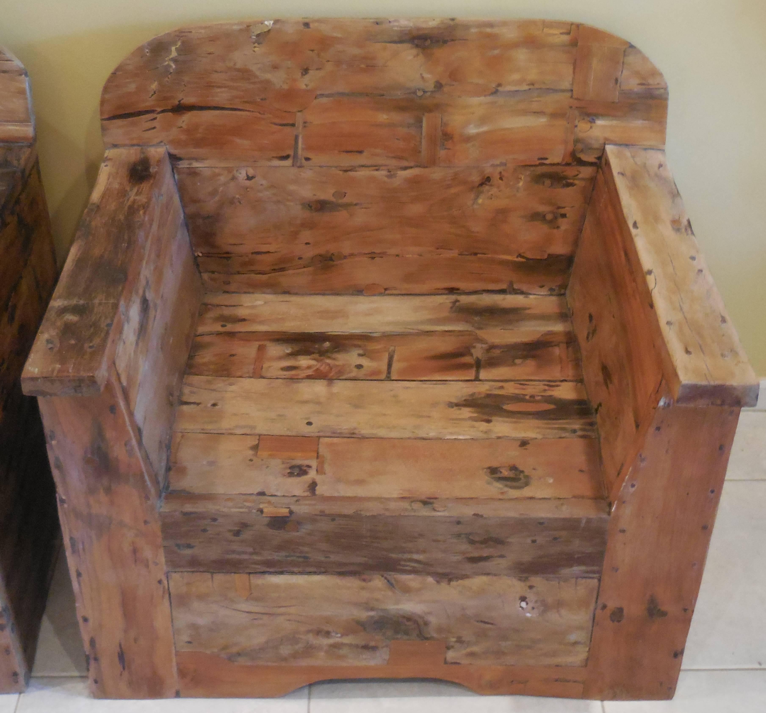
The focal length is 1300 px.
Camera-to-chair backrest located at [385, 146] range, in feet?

5.8 ft

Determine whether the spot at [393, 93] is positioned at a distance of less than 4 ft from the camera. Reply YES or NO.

NO

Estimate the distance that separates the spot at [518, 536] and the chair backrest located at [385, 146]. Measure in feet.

1.8 ft

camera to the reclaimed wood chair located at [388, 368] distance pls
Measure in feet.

5.7 ft

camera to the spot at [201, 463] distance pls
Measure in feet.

5.3 ft

